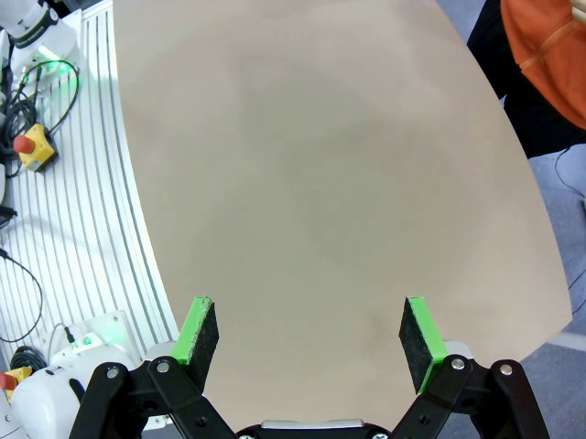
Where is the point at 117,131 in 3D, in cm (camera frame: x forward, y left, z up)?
(61.1, 36.4, 19.8)

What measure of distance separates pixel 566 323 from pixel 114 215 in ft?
2.791

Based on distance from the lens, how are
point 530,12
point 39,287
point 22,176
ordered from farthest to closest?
point 22,176
point 39,287
point 530,12

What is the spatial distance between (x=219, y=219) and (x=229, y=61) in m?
0.251

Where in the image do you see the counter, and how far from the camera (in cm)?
(320, 182), 44.5 cm

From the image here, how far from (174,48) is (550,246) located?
2.305ft

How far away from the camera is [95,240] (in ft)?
1.903

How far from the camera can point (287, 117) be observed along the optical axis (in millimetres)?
458

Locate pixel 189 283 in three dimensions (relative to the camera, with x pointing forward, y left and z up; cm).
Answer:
(42.6, 13.7, -7.6)

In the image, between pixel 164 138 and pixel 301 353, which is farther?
pixel 164 138

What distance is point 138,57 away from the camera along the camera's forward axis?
47.7 cm

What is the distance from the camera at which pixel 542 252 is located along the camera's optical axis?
1.414 feet

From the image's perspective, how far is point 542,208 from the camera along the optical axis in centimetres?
44.0

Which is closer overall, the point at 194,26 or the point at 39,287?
the point at 194,26

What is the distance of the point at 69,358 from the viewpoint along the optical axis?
0.455m

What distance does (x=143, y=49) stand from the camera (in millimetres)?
480

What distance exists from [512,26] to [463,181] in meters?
0.380

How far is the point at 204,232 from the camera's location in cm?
43.5
